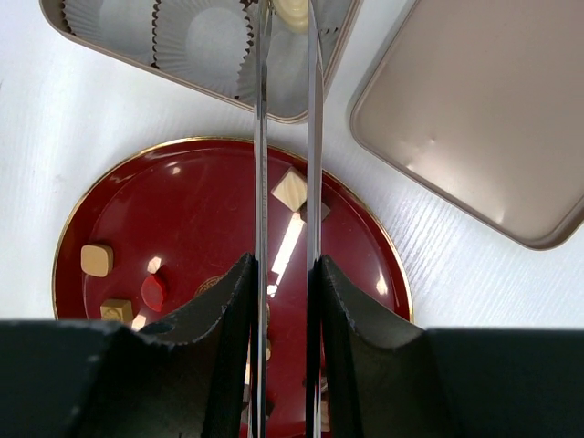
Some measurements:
Input: Is the tan square at pixel (96, 255) inside a full-height crop that spans from the image's right edge to the gripper? Format: JSON
Output: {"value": "no"}
Input: With pixel columns counted from the left edge, is the beige rectangular tin at pixel (471, 102)'s column minus the centre column positive or negative? Format: JSON
Output: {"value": "positive"}
Input: Which direction, right or left, do you sweep the tan square at pixel (96, 255) to get it farther from the gripper, as the camera sees it? Format: JSON
Output: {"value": "left"}
Input: If a printed copy of the photo were rotated by 180 degrees once, where would the beige rectangular tin at pixel (471, 102) be, left or right? Format: JSON
Output: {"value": "left"}
